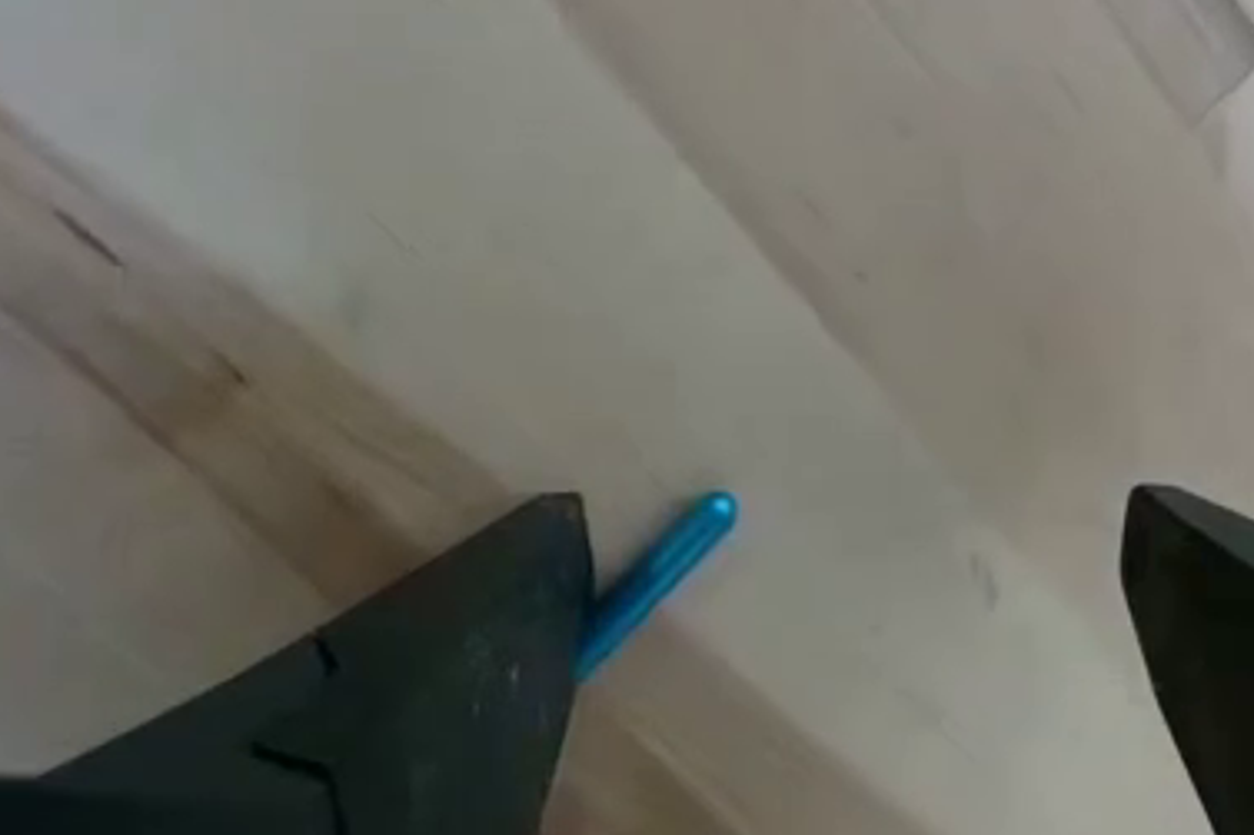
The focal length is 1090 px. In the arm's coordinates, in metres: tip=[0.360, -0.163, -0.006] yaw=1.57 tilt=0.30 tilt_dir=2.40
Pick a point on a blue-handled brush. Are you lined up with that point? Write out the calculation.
Blue-handled brush: at (666, 567)
Where the gripper would land: (873, 546)
Gap right in the picture ≈ -0.022 m
Gap up in the picture ≈ -0.001 m
Picture right, in the arm's axes = (cos(yaw), sin(yaw)) = (cos(1.57), sin(1.57)) = (0.001, 1.000)
Picture up, in the arm's axes = (-sin(yaw), cos(yaw)) = (-1.000, 0.001)
Move = gap right * picture right + gap up * picture up = -0.022 * (0.001, 1.000) + (-0.001) * (-1.000, 0.001) = (0.001, -0.022) m
New position = tip + move = (0.360, -0.163) + (0.001, -0.022) = (0.361, -0.185) m
Distance to move = sqrt(0.001^2 + (-0.022)^2) = 0.022 m
Lined up (within 0.02 m)? 0.022 >= 0.02, so no
